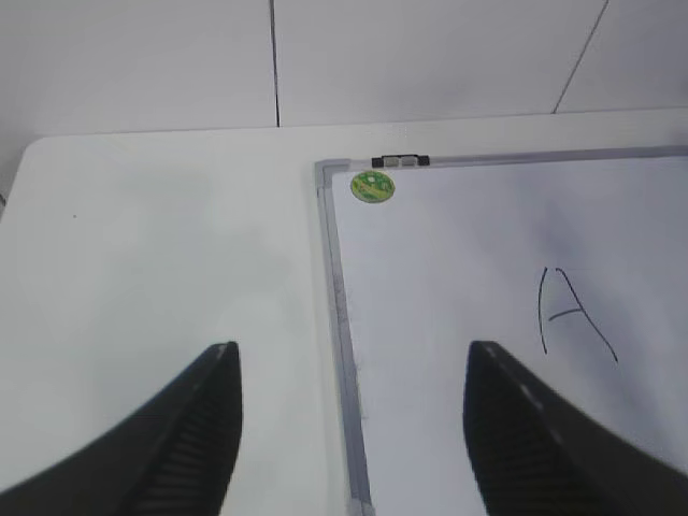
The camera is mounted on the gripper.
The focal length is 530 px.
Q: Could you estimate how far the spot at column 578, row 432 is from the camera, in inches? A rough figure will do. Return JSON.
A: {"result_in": 3}
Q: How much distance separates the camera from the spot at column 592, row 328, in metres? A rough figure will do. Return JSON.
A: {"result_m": 0.54}
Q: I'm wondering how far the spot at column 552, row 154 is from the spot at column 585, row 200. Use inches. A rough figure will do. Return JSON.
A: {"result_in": 3}
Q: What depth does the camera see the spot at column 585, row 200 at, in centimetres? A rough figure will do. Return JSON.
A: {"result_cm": 65}
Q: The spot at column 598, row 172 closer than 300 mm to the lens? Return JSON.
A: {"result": false}
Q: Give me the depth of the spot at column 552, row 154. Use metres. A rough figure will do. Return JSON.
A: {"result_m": 0.69}
